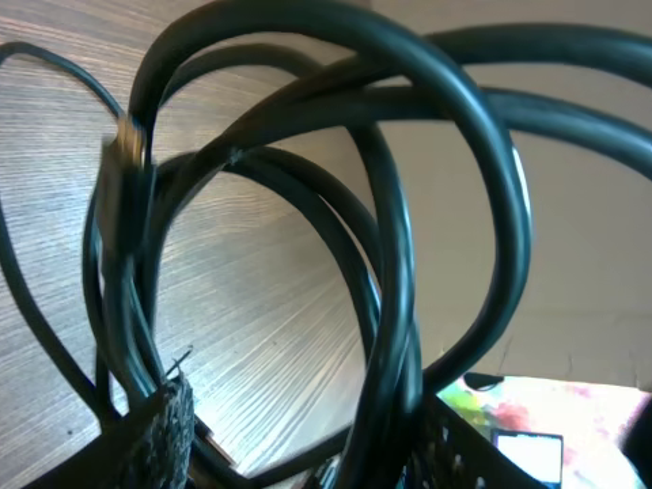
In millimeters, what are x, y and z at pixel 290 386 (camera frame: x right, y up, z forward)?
(-42, -165, 510)

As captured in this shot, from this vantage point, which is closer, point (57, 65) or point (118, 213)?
point (118, 213)

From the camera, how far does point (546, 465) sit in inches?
82.75

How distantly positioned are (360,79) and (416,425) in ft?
0.213

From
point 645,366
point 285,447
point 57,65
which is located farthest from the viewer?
point 645,366

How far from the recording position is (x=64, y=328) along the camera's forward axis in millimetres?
246

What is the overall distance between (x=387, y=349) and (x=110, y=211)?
0.069 metres

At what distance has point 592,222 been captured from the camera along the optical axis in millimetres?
738

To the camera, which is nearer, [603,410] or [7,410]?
[7,410]

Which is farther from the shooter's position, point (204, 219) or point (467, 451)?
point (204, 219)

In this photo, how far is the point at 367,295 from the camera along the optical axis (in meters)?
0.096

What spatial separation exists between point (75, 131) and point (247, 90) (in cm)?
20.5

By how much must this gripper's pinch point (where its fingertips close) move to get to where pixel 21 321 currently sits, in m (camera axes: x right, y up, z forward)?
(-0.156, -0.007, 0.128)

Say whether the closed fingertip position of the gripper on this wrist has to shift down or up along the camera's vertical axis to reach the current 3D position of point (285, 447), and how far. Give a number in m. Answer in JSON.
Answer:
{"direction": "down", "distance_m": 0.200}

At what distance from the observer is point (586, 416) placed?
2.084 m

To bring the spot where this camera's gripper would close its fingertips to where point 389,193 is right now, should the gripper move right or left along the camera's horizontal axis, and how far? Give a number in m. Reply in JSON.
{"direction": "right", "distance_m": 0.017}

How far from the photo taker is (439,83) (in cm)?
7.2

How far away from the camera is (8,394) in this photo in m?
0.218

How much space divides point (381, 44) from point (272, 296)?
41.4 cm

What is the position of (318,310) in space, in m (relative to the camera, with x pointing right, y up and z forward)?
(-0.011, -0.088, 0.589)

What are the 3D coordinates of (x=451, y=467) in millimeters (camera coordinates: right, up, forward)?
(19, -34, 67)

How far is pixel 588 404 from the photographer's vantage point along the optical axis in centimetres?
208.7

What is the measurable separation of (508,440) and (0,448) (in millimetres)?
2387

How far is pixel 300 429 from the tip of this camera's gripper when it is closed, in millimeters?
485

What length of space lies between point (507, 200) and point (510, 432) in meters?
2.466

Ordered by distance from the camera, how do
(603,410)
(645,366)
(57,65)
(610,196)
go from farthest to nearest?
(603,410) → (645,366) → (610,196) → (57,65)

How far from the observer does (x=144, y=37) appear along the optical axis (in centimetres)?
30.2
